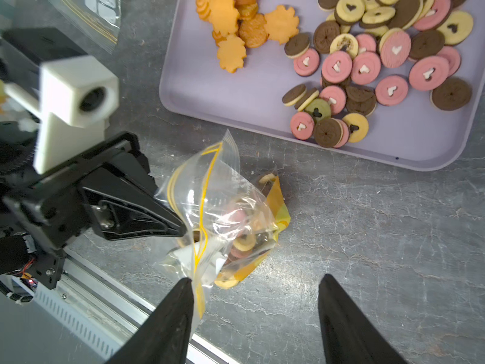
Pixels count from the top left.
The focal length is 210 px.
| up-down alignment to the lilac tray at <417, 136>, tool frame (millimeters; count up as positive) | 25 |
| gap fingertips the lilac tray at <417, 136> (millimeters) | 240 |
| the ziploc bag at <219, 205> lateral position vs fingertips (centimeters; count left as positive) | 2.5 |
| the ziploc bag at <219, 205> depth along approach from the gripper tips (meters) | 0.065 |
